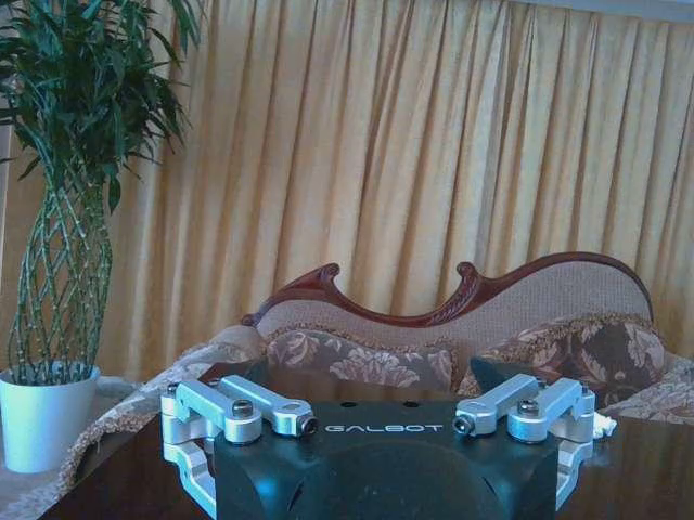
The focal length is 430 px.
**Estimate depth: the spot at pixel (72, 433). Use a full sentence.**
The z-distance from the camera to the spot at pixel (72, 433) is 1.65 m.

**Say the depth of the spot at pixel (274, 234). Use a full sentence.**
The picture puts the spot at pixel (274, 234) at a depth of 2.29 m.

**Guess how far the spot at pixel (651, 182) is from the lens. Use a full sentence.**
From the viewpoint of this photo, the spot at pixel (651, 182) is 2.29 m away.

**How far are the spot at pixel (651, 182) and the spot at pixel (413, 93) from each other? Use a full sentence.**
The straight-line distance between the spot at pixel (651, 182) and the spot at pixel (413, 93) is 1.37 m.

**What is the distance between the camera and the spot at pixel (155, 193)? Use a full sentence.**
The range from the camera to the spot at pixel (155, 193) is 2.26 m.

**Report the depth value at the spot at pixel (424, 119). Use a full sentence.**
The camera is separated from the spot at pixel (424, 119) by 2.26 m.

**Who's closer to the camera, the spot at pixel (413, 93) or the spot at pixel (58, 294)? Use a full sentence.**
In the comparison between the spot at pixel (413, 93) and the spot at pixel (58, 294), the closer to the camera is the spot at pixel (58, 294).

